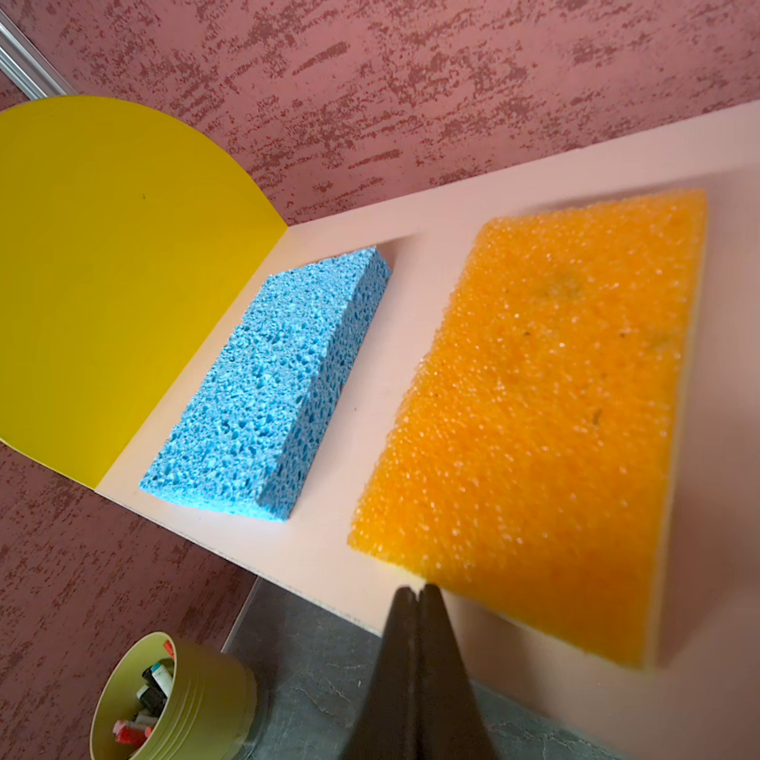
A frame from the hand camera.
The orange sponge located at (x=534, y=422) lands on which side, left or right, if the image is flipped top-to-bottom?
=> right
To slide the orange sponge located at (x=534, y=422) away from the centre of the photo, which side of it should I push, left or right?
=> left
